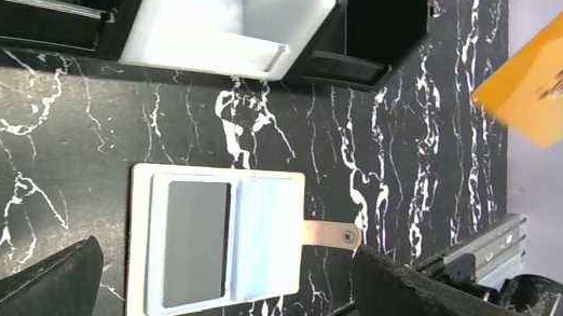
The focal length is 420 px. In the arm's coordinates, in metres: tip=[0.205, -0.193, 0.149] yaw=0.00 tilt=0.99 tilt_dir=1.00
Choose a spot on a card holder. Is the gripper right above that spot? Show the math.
Card holder: at (264, 244)
Where the gripper would land: (85, 214)
Offset right in the image ≈ 0.139 m
Offset up in the image ≈ -0.033 m
Image right, in the arm's axes = (cos(yaw), sin(yaw)) = (cos(0.00), sin(0.00)) = (1.000, 0.000)
Image up, in the arm's axes = (-sin(yaw), cos(yaw)) = (0.000, 1.000)
Move = offset right × image right + offset up × image up = 0.139 × (1.000, 0.000) + (-0.033) × (0.000, 1.000) = (0.139, -0.033) m
Goal = tip + move = (0.205, -0.193) + (0.139, -0.033) = (0.344, -0.226) m
Length of the move = √(0.139² + (-0.033)²) = 0.143 m
Lined up (within 0.02 m)? 0.143 ≥ 0.02, so no
